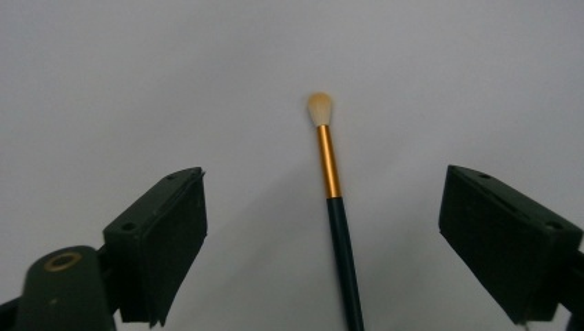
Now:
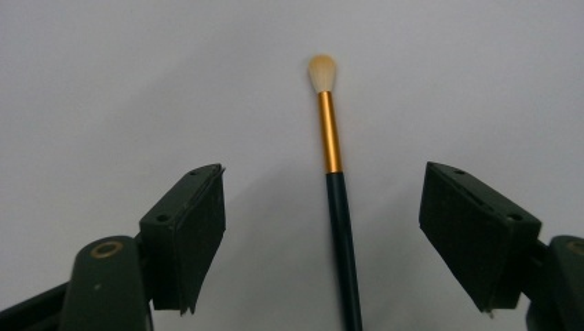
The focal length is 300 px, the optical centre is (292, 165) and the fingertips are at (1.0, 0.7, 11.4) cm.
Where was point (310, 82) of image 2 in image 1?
[309, 116]
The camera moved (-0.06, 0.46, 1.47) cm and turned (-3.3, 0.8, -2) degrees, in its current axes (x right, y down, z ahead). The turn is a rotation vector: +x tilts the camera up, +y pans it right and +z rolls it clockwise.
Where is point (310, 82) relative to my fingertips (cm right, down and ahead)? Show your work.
Same point in image 1: (309, 116)
Lens distortion: small
Corrected for the turn = (309, 116) rotated by (3.3, -0.8, 2) degrees = (307, 99)
Parallax in y = 99 - 82 = 17 px
Pixels from centre = 99 - 165 = -66 px
Depth = (focal length * move down - pixels from centre * move ahead) / parallax = (300 * 0.46 - (-66) * 1.47) / 17 = (138 - (-97.02)) / 17 = 235.02 / 17 = 13.8 cm
Right of the camera = (x - centre x) * depth / focal length = (310 - 292) * 13.8 / 300 = 0.8 cm
Down from the camera = (y - centre y) * depth / focal length = (82 - 165) * 13.8 / 300 = -3.8 cm
From the fingertips = (right, down, depth) - fingertips = (0.8, -3.8, 13.8) - (1.0, 0.7, 11.4) = (-0.2, -4.5, 2.4) cm
Between the fingers? no
